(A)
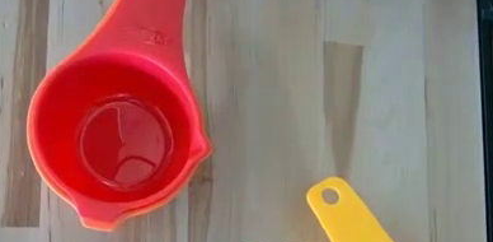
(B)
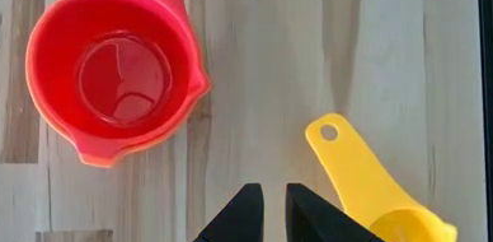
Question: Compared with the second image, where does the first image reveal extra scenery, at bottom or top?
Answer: top

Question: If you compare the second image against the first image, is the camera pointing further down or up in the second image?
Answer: down

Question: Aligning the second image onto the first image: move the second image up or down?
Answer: down

